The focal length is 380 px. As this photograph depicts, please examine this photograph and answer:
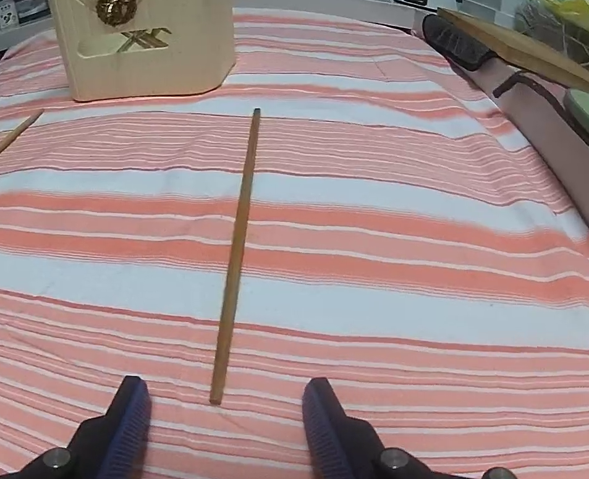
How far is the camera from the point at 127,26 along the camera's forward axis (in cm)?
27.2

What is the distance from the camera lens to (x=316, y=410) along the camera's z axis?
10.1cm

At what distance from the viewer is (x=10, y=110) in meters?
0.323

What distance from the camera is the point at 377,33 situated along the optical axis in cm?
57.0

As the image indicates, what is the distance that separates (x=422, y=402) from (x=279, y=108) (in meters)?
0.242

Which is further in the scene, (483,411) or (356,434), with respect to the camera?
(483,411)

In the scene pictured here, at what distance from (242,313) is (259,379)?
0.030m

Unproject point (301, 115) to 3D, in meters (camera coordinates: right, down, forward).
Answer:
(0.008, -0.096, 0.285)

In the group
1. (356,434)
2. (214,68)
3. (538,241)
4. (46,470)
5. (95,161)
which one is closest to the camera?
(46,470)

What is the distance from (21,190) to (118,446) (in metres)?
0.206

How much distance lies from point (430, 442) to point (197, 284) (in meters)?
0.112

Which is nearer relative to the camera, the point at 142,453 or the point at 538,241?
the point at 142,453

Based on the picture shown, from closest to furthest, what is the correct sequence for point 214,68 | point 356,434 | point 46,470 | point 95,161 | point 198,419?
point 46,470, point 356,434, point 198,419, point 95,161, point 214,68

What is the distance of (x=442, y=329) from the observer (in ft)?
0.480

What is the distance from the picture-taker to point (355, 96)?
0.320m

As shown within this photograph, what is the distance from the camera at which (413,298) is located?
0.517ft

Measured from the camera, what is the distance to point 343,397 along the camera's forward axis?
12.2 cm

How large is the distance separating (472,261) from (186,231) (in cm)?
14.4

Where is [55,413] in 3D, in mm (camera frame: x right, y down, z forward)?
(-83, 61, 104)

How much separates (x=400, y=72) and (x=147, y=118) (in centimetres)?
27.6

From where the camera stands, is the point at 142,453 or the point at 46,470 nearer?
the point at 46,470

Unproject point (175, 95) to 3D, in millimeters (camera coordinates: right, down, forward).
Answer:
(-103, -135, 319)

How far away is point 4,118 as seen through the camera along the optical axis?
0.306 metres
